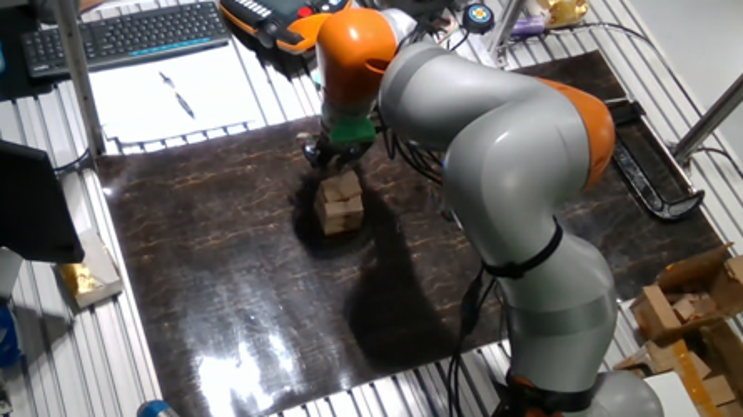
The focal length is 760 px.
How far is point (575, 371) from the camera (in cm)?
92.8
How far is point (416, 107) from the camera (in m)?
1.000
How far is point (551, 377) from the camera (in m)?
0.937
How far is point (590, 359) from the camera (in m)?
0.928
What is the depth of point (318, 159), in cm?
148.7
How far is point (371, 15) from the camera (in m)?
1.151
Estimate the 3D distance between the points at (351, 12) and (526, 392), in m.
0.609
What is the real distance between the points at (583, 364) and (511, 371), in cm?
9.6
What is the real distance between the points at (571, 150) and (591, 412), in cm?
32.9
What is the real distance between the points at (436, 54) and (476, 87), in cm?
8.4
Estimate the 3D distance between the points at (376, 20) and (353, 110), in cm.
16.4
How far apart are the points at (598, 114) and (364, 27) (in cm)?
39.5
